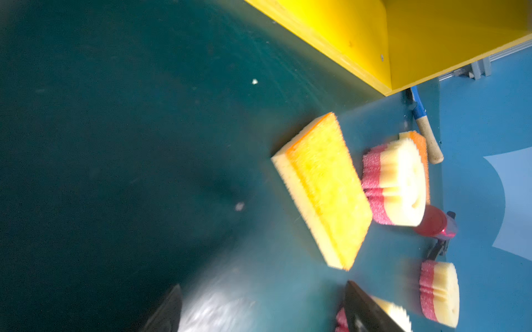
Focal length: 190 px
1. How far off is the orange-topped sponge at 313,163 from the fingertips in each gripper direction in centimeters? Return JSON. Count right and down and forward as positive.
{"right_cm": 4.1, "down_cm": -3.7, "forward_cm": 7.3}
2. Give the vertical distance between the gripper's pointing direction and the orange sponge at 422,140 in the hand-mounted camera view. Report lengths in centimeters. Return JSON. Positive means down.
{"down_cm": -0.9}
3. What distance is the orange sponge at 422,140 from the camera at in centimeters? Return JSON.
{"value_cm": 31.7}
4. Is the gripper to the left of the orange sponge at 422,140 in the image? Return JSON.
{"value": true}
